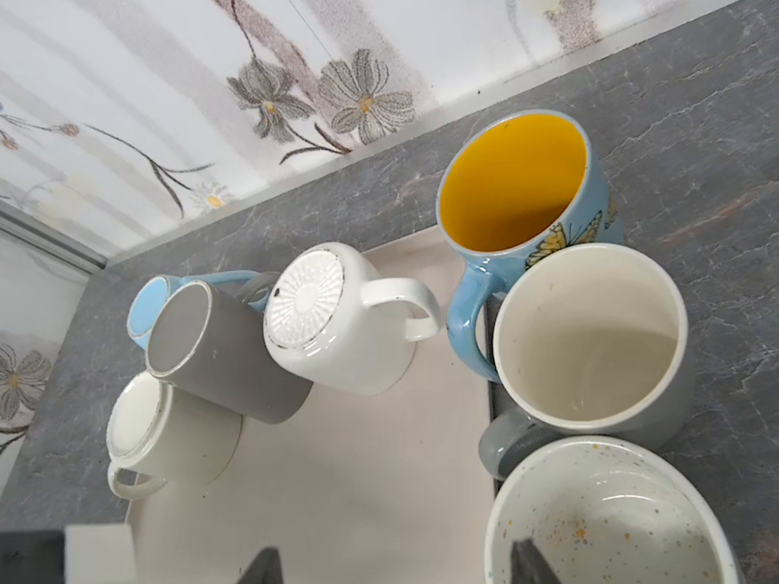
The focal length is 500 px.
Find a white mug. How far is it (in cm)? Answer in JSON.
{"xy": [173, 436], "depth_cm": 41.0}
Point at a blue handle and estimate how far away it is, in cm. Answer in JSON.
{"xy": [482, 283], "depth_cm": 25.6}
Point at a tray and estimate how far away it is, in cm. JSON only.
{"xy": [360, 485], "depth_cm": 36.6}
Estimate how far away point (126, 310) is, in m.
0.702
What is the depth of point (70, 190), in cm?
72.0
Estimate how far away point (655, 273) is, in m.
0.210
